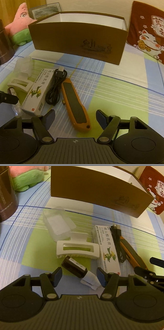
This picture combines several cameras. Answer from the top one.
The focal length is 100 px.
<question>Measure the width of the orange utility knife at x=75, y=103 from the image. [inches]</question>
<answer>1.2 inches.</answer>
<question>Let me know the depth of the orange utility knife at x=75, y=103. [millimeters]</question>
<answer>188 millimeters.</answer>
